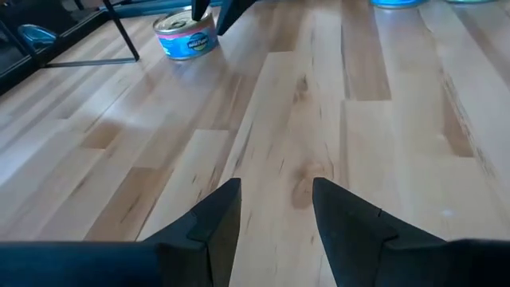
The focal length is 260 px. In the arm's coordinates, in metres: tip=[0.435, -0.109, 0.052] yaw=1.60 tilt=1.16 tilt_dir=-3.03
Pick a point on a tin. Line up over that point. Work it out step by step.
Tin: pixel (186, 36)
Going straight down, the gripper lands at: (292, 253)
Error right in the picture: about -0.110 m
Error up in the picture: about 0.282 m
Picture right, in the arm's axes = (cos(yaw), sin(yaw)) = (cos(1.60), sin(1.60)) = (-0.029, 1.000)
Picture up, in the arm's axes = (-sin(yaw), cos(yaw)) = (-1.000, -0.029)
Move = error right * picture right + error up * picture up = -0.110 * (-0.029, 1.000) + 0.282 * (-1.000, -0.029) = (-0.279, -0.118) m
Goal = tip + move = (0.435, -0.109) + (-0.279, -0.118) = (0.156, -0.227) m
Distance to move = sqrt((-0.279)^2 + (-0.118)^2) = 0.303 m
Lined up before moving (within 0.02 m)? 0.303 >= 0.02, so no
